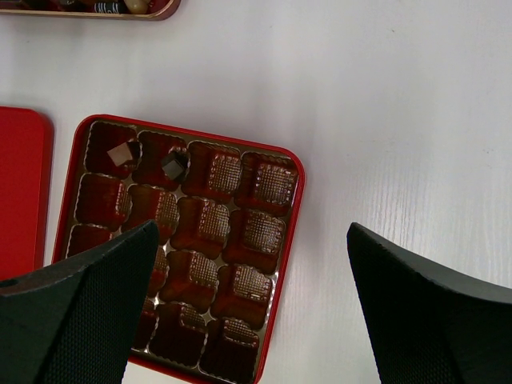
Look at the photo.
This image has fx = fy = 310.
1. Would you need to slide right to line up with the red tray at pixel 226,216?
no
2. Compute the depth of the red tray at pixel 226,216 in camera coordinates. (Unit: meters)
That's 0.270m.
